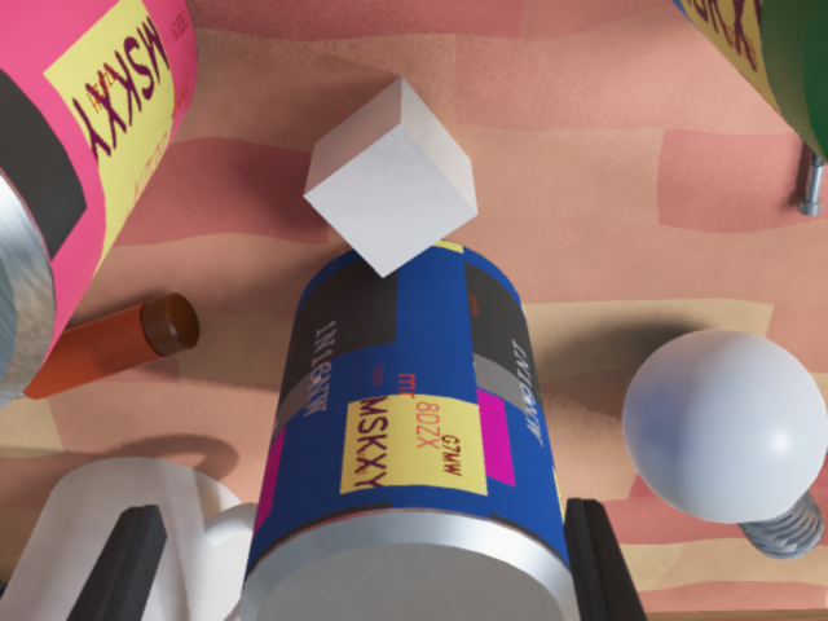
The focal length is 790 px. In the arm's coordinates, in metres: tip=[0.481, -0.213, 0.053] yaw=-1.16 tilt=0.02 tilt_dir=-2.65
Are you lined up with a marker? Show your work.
Marker: at (117, 344)
Spot straight below the gripper: (381, 219)
Offset right in the image: about -0.082 m
Offset up in the image: about -0.049 m
Image right, in the arm's axes = (cos(yaw), sin(yaw)) = (cos(-1.16), sin(-1.16)) = (0.399, -0.917)
Image up, in the arm's axes = (-sin(yaw), cos(yaw)) = (0.917, 0.399)
Move = offset right * image right + offset up * image up = -0.082 * (0.399, -0.917) + (-0.049) * (0.917, 0.399) = (-0.078, 0.056) m
New position = tip + move = (0.481, -0.213) + (-0.078, 0.056) = (0.403, -0.157) m
Length of the move = sqrt((-0.078)^2 + 0.056^2) = 0.096 m
Lined up (within 0.02 m)? 0.096 >= 0.02, so no
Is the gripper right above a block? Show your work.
Block: at (391, 179)
Spot straight below the gripper: (381, 219)
Offset right in the image: about 0.003 m
Offset up in the image: about 0.011 m
Image right, in the arm's axes = (cos(yaw), sin(yaw)) = (cos(-1.16), sin(-1.16)) = (0.399, -0.917)
Image up, in the arm's axes = (-sin(yaw), cos(yaw)) = (0.917, 0.399)
Move = offset right * image right + offset up * image up = 0.003 * (0.399, -0.917) + 0.011 * (0.917, 0.399) = (0.011, 0.002) m
New position = tip + move = (0.481, -0.213) + (0.011, 0.002) = (0.492, -0.211) m
Length of the move = sqrt(0.011^2 + 0.002^2) = 0.011 m
Lined up (within 0.02 m)? 0.011 < 0.02, so yes
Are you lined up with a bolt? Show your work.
Bolt: at (813, 188)
Spot straight below the gripper: (381, 219)
Offset right in the image: about 0.121 m
Offset up in the image: about -0.008 m, after correcting for the viewing angle (in raw pixels, the point is above the landing spot)
Image right, in the arm's axes = (cos(yaw), sin(yaw)) = (cos(-1.16), sin(-1.16)) = (0.399, -0.917)
Image up, in the arm's axes = (-sin(yaw), cos(yaw)) = (0.917, 0.399)
Move = offset right * image right + offset up * image up = 0.121 * (0.399, -0.917) + (-0.008) * (0.917, 0.399) = (0.041, -0.114) m
New position = tip + move = (0.481, -0.213) + (0.041, -0.114) = (0.522, -0.327) m
Length of the move = sqrt(0.041^2 + (-0.114)^2) = 0.121 m
Lined up (within 0.02 m)? 0.121 >= 0.02, so no
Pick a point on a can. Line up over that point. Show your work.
Can: at (409, 454)
Spot straight below the gripper: (381, 219)
Offset right in the image: about 0.006 m
Offset up in the image: about -0.020 m
Image right, in the arm's axes = (cos(yaw), sin(yaw)) = (cos(-1.16), sin(-1.16)) = (0.399, -0.917)
Image up, in the arm's axes = (-sin(yaw), cos(yaw)) = (0.917, 0.399)
Move = offset right * image right + offset up * image up = 0.006 * (0.399, -0.917) + (-0.020) * (0.917, 0.399) = (-0.016, -0.013) m
New position = tip + move = (0.481, -0.213) + (-0.016, -0.013) = (0.465, -0.226) m
Length of the move = sqrt((-0.016)^2 + (-0.013)^2) = 0.021 m
Lined up to begin with (within 0.02 m)? 0.021 >= 0.02, so no
